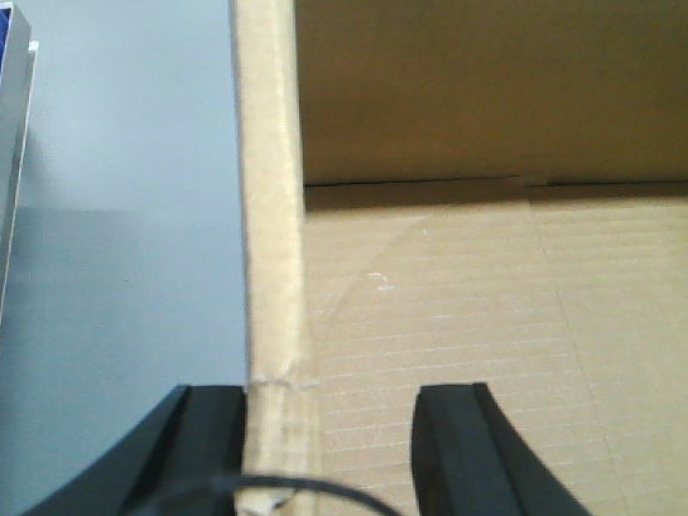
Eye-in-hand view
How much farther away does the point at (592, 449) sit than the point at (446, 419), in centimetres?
Seen from the camera, the point at (592, 449) lies further off than the point at (446, 419) by about 20.5 centimetres.
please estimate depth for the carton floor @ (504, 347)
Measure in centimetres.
Along the camera's viewing axis, the carton floor @ (504, 347) is 31.7 centimetres out.
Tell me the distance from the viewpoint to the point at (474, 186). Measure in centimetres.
Relative to the camera, the point at (474, 186) sits at a depth of 35.0 centimetres.
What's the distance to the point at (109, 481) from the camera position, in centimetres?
The estimated depth of the point at (109, 481) from the camera is 7.8 centimetres.
